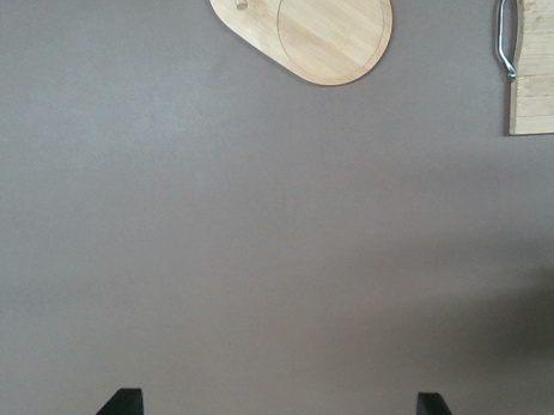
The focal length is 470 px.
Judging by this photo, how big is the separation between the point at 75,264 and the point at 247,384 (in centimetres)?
27.2

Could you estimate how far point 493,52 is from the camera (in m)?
0.53

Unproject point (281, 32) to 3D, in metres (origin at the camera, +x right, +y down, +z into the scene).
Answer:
(0.006, -0.195, 0.535)

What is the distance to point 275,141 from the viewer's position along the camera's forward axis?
0.56 meters

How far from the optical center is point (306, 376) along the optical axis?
1.991 feet

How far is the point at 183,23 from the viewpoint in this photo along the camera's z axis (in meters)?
0.55

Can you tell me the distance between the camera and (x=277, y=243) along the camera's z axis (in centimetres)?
58.3

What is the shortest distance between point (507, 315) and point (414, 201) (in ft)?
0.65

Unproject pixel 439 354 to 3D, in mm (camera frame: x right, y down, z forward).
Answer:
(216, 195, 590)

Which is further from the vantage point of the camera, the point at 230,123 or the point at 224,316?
the point at 224,316

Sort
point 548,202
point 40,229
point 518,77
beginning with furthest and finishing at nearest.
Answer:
point 40,229, point 548,202, point 518,77

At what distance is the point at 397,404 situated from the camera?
1.983 feet

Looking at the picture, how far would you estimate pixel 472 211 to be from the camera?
559 millimetres

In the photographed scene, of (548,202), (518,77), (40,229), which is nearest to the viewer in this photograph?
(518,77)

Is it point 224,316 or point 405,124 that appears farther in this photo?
point 224,316

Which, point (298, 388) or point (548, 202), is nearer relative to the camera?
point (548, 202)

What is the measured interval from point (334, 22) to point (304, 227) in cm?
23.9

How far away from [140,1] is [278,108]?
7.62 inches

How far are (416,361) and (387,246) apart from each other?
0.540ft

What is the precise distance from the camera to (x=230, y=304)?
59.9cm

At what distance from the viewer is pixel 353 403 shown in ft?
2.00

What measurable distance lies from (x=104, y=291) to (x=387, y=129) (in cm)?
41.0

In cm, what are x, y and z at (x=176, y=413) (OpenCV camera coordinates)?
(-13.8, 28.4, 62.8)
